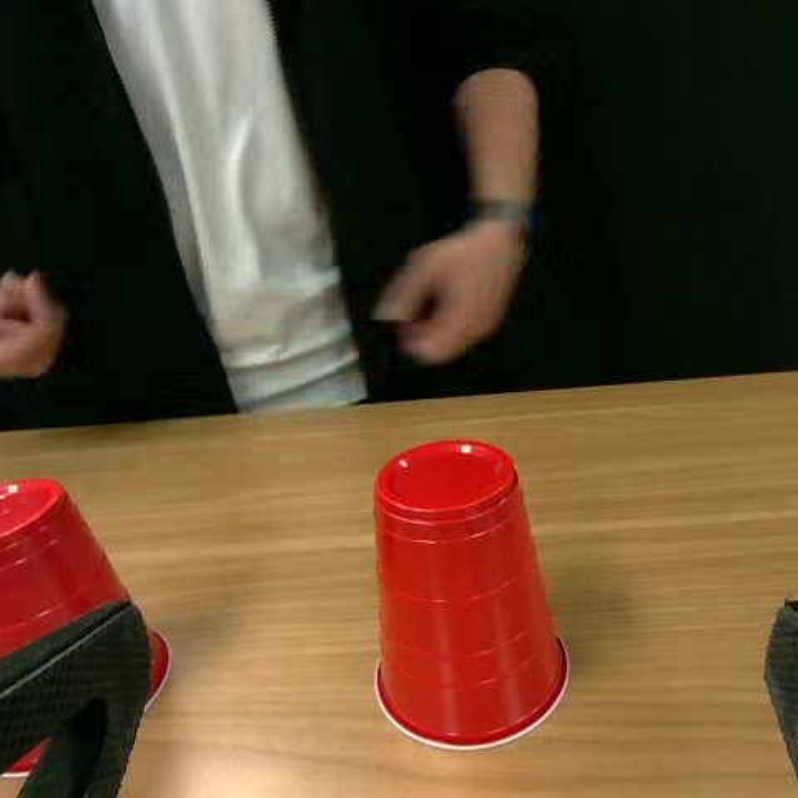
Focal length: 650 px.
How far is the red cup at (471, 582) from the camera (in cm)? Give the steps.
Real size ≈ 13.5 cm
Endpoints: (471, 441), (471, 747)
Size in pixels = 747 - 441 = 306 px
Depth = focal length · real size / size in pixels = 650 · 13.5 / 306 = 28.7 cm
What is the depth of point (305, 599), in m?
0.387
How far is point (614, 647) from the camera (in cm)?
32.6
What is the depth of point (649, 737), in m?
0.277
